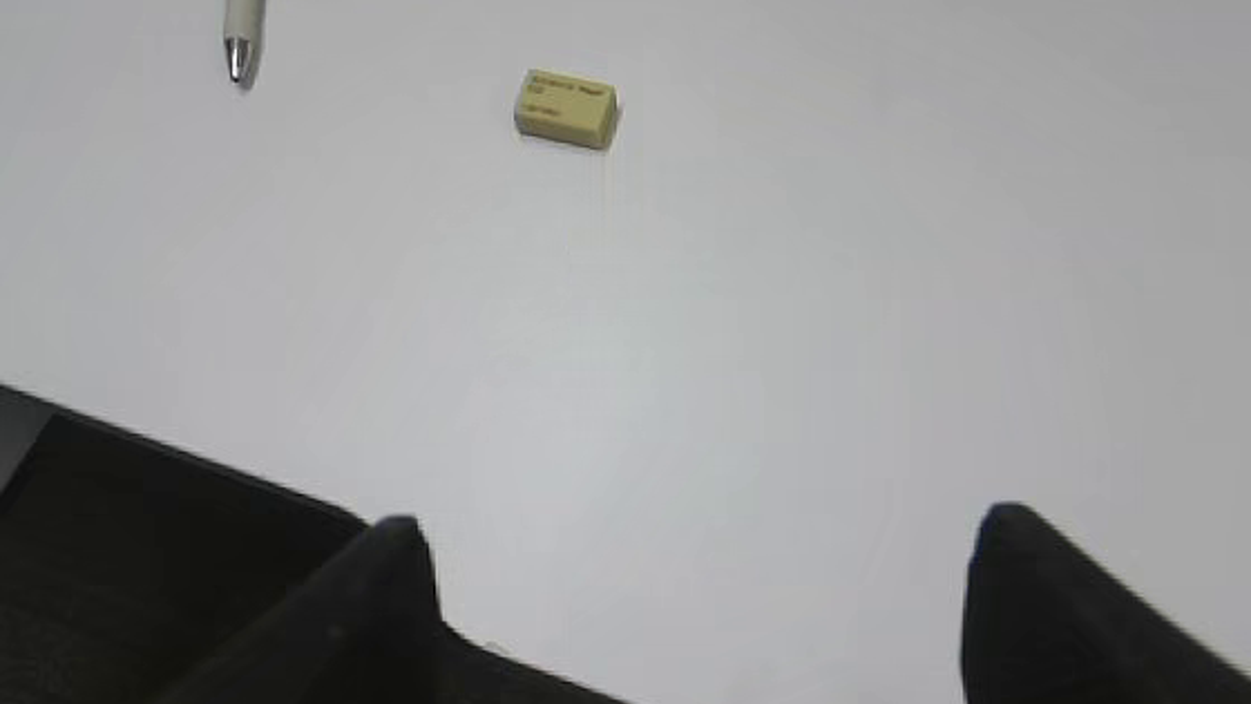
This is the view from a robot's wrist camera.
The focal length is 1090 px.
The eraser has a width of 2.3cm.
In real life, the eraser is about 3.4cm long.
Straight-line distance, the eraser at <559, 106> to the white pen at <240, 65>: 12.0cm.
